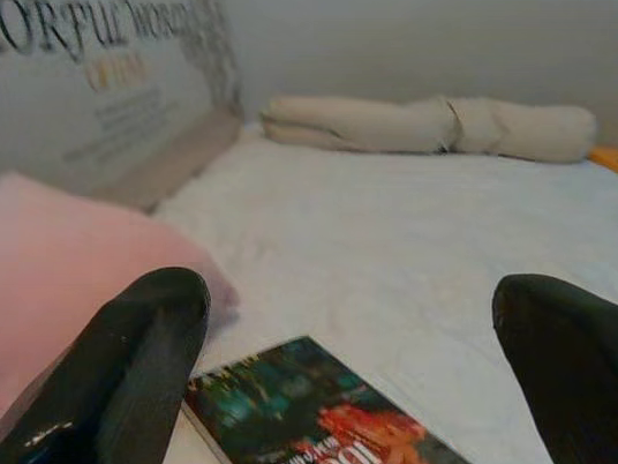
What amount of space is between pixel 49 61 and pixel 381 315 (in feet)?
1.680

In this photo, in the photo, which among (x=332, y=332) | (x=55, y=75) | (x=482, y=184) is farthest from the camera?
(x=482, y=184)

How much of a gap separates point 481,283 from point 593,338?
0.573 metres

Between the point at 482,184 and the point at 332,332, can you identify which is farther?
the point at 482,184

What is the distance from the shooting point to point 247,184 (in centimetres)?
91.7

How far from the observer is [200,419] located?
362 mm

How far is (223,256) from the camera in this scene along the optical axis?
0.647 metres

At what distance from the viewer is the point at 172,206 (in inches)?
31.80

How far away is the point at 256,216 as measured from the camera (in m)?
0.782

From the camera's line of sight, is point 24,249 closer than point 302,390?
Yes

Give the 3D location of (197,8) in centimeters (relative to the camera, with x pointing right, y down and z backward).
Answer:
(-26.4, -53.0, -112.3)

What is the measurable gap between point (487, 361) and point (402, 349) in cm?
8.4

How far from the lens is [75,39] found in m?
0.647

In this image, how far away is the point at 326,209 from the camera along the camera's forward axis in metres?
0.820

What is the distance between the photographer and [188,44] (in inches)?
41.69

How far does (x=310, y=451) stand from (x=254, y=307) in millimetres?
217

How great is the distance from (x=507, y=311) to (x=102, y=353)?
0.255 ft

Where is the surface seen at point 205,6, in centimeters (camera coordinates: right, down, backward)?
(-25.9, -56.6, -118.8)

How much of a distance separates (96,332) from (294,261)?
57.5 centimetres

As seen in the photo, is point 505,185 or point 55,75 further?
point 505,185

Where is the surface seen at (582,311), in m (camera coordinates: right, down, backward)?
(0.045, 0.013, -0.076)

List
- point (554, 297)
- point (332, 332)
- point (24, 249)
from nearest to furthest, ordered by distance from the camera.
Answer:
point (554, 297) < point (24, 249) < point (332, 332)

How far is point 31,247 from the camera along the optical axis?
0.329 meters
